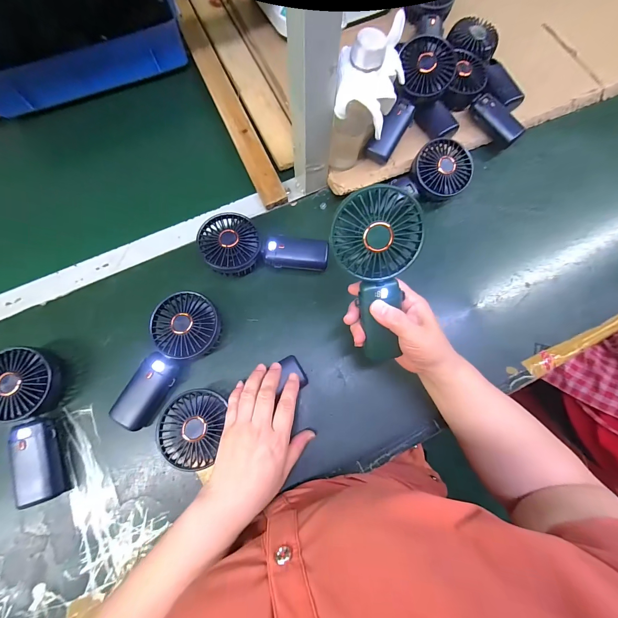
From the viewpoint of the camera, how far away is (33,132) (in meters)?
0.593

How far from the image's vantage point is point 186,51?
0.560 m

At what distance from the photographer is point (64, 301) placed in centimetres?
42.9

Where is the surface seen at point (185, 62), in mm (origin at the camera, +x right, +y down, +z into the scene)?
(-231, -461, 550)

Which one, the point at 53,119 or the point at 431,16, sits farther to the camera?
the point at 53,119

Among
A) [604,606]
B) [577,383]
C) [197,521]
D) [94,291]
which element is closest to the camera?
[604,606]

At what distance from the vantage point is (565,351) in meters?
0.412

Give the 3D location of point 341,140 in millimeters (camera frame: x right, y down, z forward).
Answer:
(49, -252, 439)

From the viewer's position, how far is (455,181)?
1.471 feet

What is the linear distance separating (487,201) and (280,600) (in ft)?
1.849

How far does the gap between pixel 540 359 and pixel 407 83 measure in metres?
0.445

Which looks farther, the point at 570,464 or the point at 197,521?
the point at 570,464

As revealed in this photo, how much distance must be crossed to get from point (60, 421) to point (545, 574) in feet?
1.613

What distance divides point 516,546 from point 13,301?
0.634 m

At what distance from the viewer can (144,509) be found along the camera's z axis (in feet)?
1.164

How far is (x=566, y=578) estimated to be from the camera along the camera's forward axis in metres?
0.156

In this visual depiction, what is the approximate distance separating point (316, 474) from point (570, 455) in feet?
0.899

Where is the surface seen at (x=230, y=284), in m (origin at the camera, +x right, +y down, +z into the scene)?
(-0.116, -0.036, 0.437)

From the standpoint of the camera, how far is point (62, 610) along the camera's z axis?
0.331m

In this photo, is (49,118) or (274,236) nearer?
(274,236)

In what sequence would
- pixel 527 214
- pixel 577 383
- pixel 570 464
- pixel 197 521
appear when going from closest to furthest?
pixel 197 521, pixel 570 464, pixel 527 214, pixel 577 383

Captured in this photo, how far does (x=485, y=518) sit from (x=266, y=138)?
57.2 centimetres

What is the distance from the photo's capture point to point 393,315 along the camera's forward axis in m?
0.289
